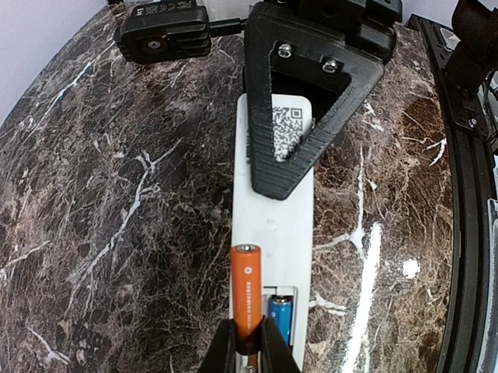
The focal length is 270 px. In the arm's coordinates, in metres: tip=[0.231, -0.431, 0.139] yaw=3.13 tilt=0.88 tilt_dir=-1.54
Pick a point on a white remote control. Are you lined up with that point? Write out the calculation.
White remote control: pixel (272, 225)
Going straight down, the gripper lands at: (248, 328)
Gap right in the image ≈ 0.011 m
Gap up in the image ≈ 0.042 m
Image right, in the arm's axes = (cos(yaw), sin(yaw)) = (cos(3.13), sin(3.13)) = (-1.000, 0.012)
Image up, in the arm's axes = (-sin(yaw), cos(yaw)) = (-0.012, -1.000)
Move = gap right × image right + gap up × image up = 0.011 × (-1.000, 0.012) + 0.042 × (-0.012, -1.000) = (-0.012, -0.042) m
Goal = tip + move = (0.231, -0.431) + (-0.012, -0.042) = (0.219, -0.473) m
Distance to move = √((-0.012)² + (-0.042)²) = 0.044 m
Lined up (within 0.02 m)? 0.044 ≥ 0.02, so no
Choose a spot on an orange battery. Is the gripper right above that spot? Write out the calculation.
Orange battery: pixel (245, 295)
Going straight down, the gripper lands at: (248, 328)
Gap right in the image ≈ 0.000 m
Gap up in the image ≈ 0.012 m
Image right, in the arm's axes = (cos(yaw), sin(yaw)) = (cos(3.13), sin(3.13)) = (-1.000, 0.012)
Image up, in the arm's axes = (-sin(yaw), cos(yaw)) = (-0.012, -1.000)
Move = gap right × image right + gap up × image up = 0.000 × (-1.000, 0.012) + 0.012 × (-0.012, -1.000) = (0.000, -0.012) m
Goal = tip + move = (0.231, -0.431) + (0.000, -0.012) = (0.231, -0.443) m
Distance to move = √(0.000² + (-0.012)²) = 0.012 m
Lined up (within 0.02 m)? 0.012 < 0.02, so yes
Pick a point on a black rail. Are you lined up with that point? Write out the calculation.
Black rail: pixel (471, 194)
Going straight down, the gripper lands at: (248, 328)
Gap right in the image ≈ 0.255 m
Gap up in the image ≈ 0.101 m
Image right, in the arm's axes = (cos(yaw), sin(yaw)) = (cos(3.13), sin(3.13)) = (-1.000, 0.012)
Image up, in the arm's axes = (-sin(yaw), cos(yaw)) = (-0.012, -1.000)
Move = gap right × image right + gap up × image up = 0.255 × (-1.000, 0.012) + 0.101 × (-0.012, -1.000) = (-0.256, -0.098) m
Goal = tip + move = (0.231, -0.431) + (-0.256, -0.098) = (-0.025, -0.529) m
Distance to move = √((-0.256)² + (-0.098)²) = 0.274 m
Lined up (within 0.02 m)? 0.274 ≥ 0.02, so no
